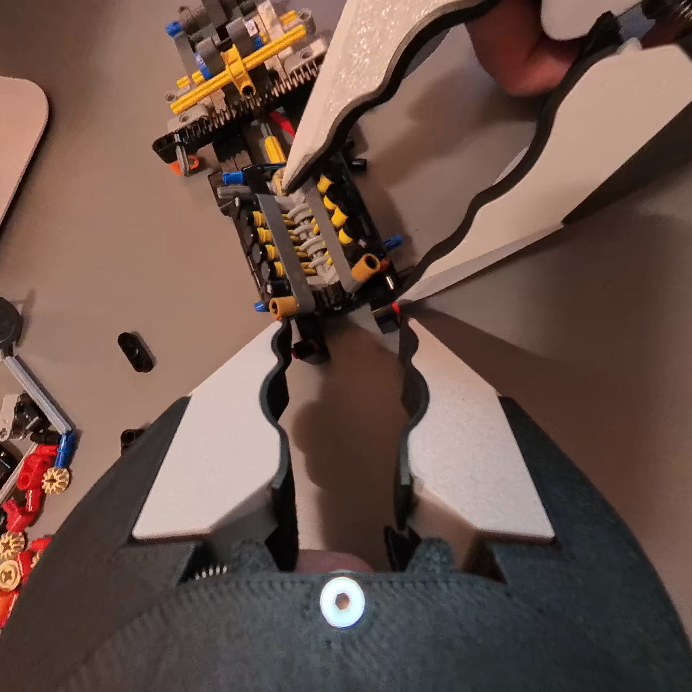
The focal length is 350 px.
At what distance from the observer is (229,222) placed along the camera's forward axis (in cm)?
18.1

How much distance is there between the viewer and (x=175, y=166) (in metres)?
0.190

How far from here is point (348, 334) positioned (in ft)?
0.521

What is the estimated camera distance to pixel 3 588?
154 millimetres

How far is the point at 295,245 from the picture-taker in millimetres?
151

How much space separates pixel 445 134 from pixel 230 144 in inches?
4.16

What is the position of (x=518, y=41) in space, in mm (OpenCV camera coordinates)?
(61, -106, 128)

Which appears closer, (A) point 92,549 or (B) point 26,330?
(A) point 92,549

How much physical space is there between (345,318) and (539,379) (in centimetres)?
8.5

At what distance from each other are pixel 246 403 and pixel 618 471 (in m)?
0.138

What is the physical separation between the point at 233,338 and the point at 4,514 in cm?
13.3

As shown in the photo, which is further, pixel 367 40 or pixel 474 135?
pixel 474 135

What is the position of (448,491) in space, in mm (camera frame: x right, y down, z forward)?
(20, 28, 67)

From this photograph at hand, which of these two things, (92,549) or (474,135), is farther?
(474,135)

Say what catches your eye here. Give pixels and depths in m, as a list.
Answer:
- yellow axle (239, 65): 0.168 m
- small black beam (135, 350): 0.172 m
- long Lego Technic model (302, 233): 0.151 m
- grey beam (39, 396): 0.172 m

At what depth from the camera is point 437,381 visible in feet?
0.319

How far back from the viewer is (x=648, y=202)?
15.1cm

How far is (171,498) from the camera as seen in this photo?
0.066m
